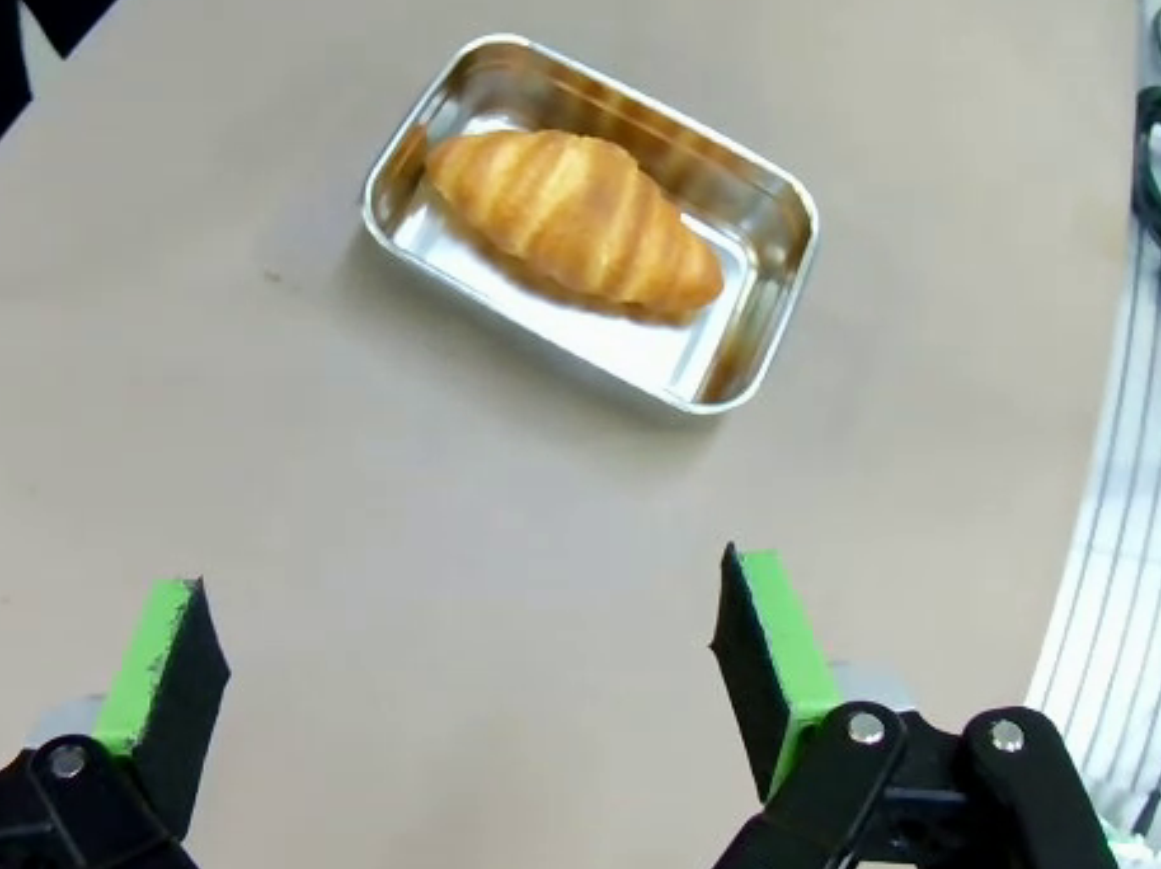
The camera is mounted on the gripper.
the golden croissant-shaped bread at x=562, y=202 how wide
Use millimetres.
69 mm
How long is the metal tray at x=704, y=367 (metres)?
0.19 m
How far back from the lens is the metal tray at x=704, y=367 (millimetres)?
420 mm
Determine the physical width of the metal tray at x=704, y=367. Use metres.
0.12 m
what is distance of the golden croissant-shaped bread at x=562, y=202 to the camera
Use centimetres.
40 cm
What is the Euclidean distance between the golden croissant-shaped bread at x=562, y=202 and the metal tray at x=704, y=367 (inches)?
4 in
